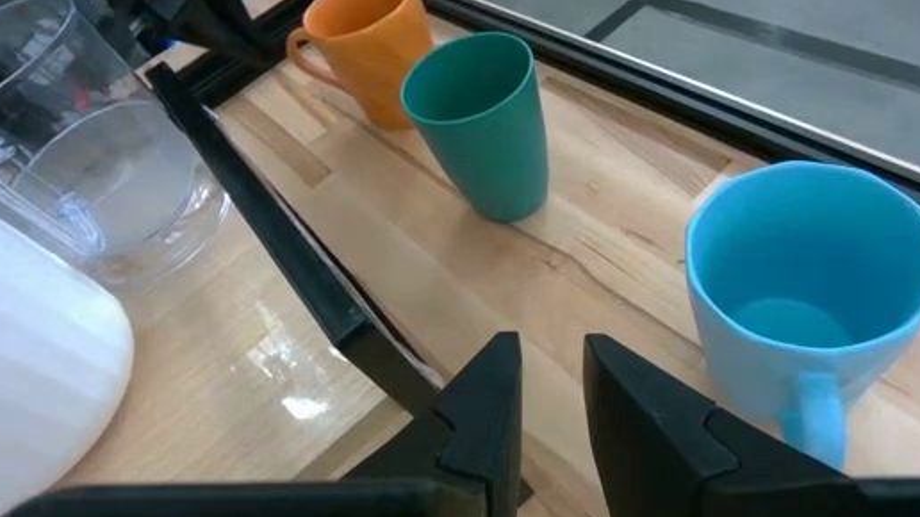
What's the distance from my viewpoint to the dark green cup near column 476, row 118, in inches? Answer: The dark green cup near column 476, row 118 sits about 11.9 in away.
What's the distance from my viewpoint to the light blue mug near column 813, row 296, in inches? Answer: The light blue mug near column 813, row 296 sits about 11.1 in away.
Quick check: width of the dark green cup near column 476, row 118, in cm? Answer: Something like 6.9 cm.
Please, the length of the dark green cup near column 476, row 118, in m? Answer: Around 0.115 m long.
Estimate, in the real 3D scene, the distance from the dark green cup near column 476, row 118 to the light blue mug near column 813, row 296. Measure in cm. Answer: 19.0 cm or so.
